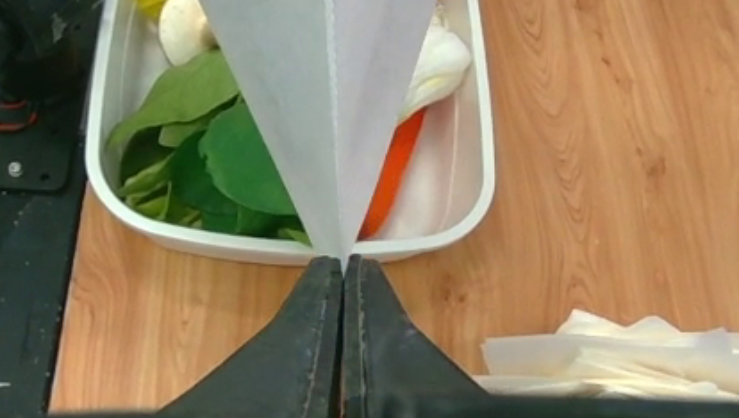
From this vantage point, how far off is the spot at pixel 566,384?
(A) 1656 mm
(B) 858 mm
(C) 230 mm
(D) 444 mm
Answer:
D
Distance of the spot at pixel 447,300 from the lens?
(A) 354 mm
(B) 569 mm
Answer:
B
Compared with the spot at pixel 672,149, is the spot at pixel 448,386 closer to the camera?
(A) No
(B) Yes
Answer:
B
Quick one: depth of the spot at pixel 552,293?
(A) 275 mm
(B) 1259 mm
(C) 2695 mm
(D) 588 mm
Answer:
D
